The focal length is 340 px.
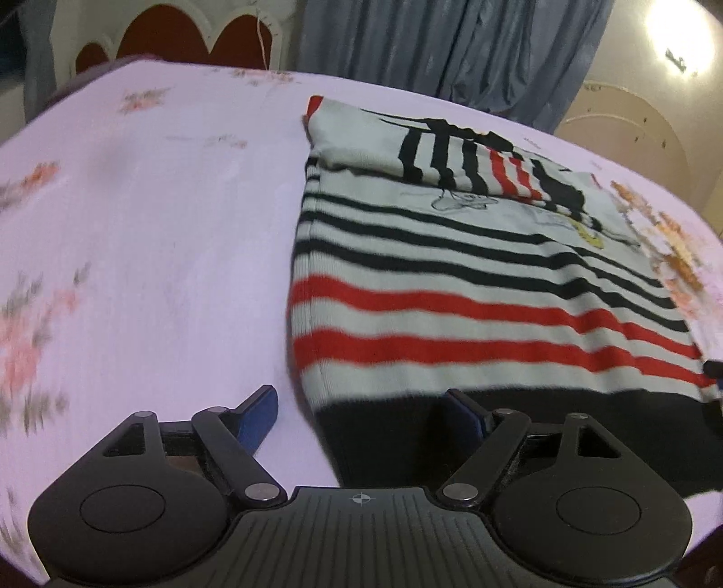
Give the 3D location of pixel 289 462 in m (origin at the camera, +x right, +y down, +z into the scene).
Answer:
(-0.029, 0.062, 0.130)

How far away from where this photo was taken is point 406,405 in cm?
15.1

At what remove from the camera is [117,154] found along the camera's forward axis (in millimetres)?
260

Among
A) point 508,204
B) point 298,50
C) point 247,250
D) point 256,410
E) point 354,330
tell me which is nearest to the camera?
point 256,410

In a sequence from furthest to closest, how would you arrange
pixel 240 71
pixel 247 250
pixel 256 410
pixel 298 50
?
pixel 298 50, pixel 240 71, pixel 247 250, pixel 256 410

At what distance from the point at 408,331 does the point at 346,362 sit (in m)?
0.039

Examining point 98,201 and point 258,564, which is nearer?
point 258,564

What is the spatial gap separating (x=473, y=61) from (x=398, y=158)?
4.974 ft

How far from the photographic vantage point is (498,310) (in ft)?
0.658

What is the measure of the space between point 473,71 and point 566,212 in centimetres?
146.6

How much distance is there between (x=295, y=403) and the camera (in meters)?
0.147

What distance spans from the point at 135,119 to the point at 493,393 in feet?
1.644

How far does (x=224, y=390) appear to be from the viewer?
0.477ft

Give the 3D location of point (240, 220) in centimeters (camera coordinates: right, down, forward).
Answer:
(-8.3, -6.3, 22.0)

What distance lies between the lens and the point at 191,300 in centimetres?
17.2

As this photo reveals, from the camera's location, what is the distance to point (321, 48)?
1.247 meters

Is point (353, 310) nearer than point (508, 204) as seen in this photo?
Yes

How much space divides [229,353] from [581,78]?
194.1 cm

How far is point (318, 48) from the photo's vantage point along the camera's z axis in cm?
124.4

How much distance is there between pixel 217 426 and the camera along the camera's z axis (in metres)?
0.088

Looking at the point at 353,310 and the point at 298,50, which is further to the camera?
the point at 298,50

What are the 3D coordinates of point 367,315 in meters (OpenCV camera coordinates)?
(0.004, 0.002, 0.179)

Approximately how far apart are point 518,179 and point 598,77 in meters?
1.835
